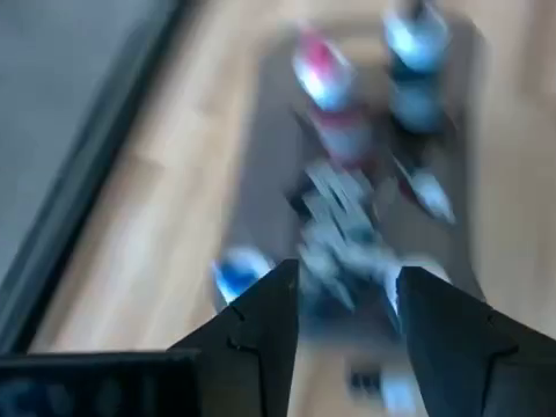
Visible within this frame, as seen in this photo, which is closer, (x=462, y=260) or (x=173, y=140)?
(x=462, y=260)

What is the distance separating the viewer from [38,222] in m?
0.348

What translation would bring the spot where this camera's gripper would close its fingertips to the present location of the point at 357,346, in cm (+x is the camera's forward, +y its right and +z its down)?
(13.5, 3.1, 7.1)

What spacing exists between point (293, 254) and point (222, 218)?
7.2 cm

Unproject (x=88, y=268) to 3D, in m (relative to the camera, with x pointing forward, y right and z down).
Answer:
(0.327, -0.156, 0.050)

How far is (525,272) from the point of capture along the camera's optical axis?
23.6 cm

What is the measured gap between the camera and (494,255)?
24.7 centimetres

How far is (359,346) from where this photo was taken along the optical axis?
242mm

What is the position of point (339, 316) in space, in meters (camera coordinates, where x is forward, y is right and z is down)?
(0.252, 0.043, 0.074)

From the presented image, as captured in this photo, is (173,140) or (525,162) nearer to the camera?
(525,162)

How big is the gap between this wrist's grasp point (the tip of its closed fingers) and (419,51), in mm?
158

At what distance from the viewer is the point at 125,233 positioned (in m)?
0.335

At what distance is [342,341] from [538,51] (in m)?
0.308

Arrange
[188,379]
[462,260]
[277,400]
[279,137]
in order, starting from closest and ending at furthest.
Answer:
[188,379]
[277,400]
[462,260]
[279,137]

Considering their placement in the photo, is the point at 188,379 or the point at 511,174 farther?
the point at 511,174

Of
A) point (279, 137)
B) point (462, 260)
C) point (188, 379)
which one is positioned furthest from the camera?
point (279, 137)

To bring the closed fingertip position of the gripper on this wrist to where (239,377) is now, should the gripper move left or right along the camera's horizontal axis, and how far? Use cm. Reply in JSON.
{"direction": "left", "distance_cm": 2.7}

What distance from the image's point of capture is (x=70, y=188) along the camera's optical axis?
35.3 centimetres

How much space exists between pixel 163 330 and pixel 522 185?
0.289 metres

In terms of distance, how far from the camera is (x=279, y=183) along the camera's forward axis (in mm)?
317

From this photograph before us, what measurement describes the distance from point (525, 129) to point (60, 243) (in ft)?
1.307

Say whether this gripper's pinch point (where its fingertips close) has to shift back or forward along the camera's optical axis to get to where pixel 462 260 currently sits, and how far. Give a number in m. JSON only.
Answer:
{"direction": "forward", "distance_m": 0.140}

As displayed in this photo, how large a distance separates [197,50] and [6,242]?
0.869 feet

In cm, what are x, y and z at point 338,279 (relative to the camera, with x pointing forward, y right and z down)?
(25.9, 4.3, 5.0)

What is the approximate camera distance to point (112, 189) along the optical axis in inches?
14.22

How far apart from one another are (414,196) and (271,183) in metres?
0.118

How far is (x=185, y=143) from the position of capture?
368mm
